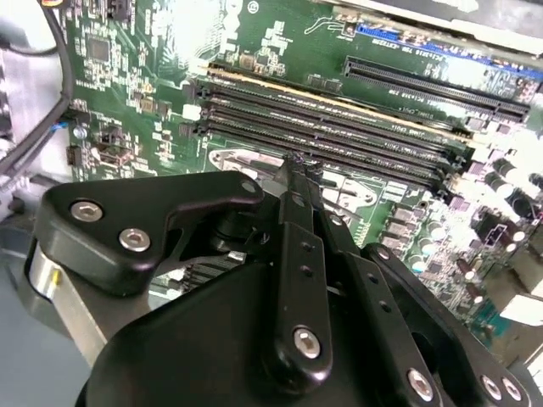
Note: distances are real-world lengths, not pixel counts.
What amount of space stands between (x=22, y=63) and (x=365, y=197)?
0.227 meters

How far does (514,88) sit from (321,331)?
0.165 metres

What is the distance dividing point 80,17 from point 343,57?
0.140m

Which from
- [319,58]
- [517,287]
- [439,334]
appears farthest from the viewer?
[517,287]

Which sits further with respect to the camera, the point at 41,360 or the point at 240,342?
the point at 41,360

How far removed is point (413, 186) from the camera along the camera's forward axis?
19.1 centimetres

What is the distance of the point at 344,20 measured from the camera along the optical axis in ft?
0.519

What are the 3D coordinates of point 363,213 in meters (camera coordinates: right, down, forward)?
(0.057, 0.007, 0.206)

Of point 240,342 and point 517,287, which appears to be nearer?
point 240,342

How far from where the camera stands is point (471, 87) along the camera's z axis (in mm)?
163

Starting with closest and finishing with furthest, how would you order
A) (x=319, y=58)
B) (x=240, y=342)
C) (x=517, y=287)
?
(x=240, y=342)
(x=319, y=58)
(x=517, y=287)

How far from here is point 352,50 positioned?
0.540 ft

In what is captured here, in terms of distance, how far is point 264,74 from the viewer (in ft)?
0.579

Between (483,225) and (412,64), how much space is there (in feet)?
0.343

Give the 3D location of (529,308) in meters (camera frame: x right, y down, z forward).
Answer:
(0.146, 0.060, 0.187)

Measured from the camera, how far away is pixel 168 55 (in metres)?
0.179

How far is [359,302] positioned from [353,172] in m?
0.121

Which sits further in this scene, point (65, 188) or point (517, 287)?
point (517, 287)

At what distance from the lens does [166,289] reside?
10.19 inches

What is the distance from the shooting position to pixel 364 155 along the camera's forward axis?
187 mm

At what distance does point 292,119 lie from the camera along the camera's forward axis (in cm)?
18.3

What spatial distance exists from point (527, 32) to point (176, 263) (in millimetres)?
119

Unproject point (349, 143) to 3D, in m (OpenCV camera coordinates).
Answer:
(0.044, -0.032, 0.184)
